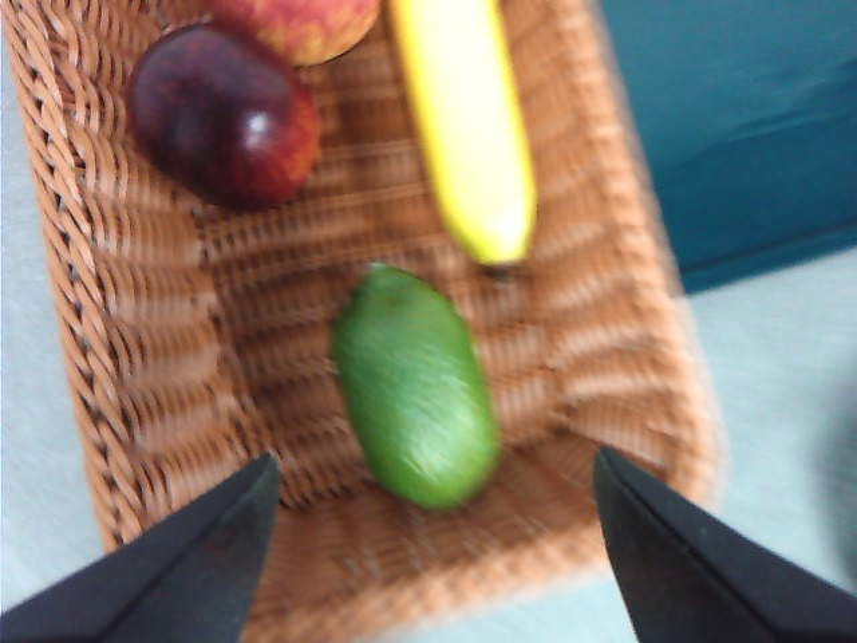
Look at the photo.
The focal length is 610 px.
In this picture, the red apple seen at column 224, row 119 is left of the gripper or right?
Left.
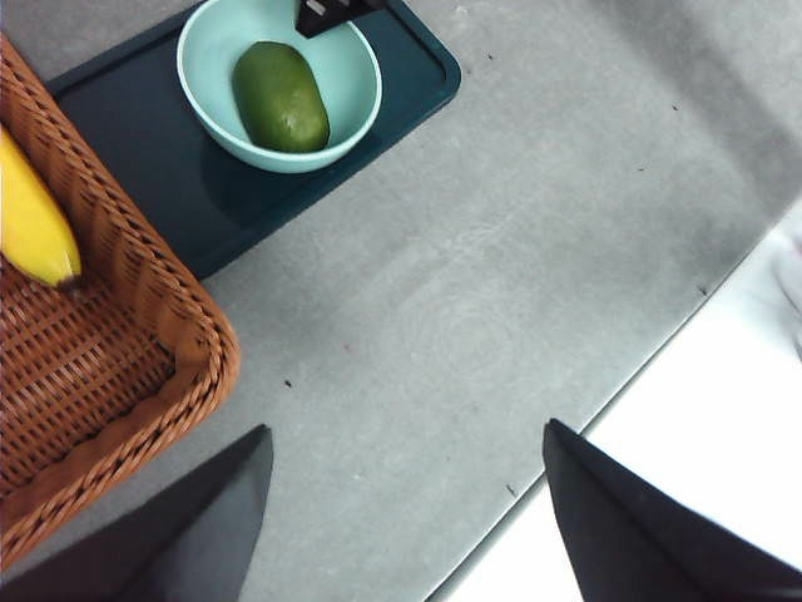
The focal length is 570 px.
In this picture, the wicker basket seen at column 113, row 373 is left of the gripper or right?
Left.
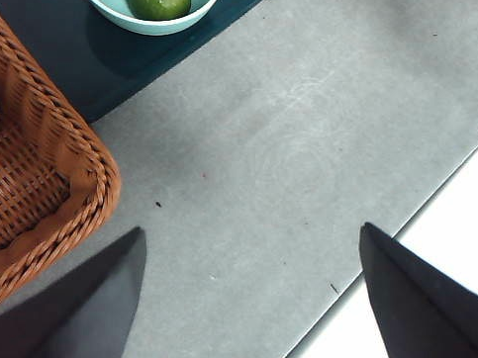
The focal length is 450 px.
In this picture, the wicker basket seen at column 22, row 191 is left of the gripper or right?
Left.
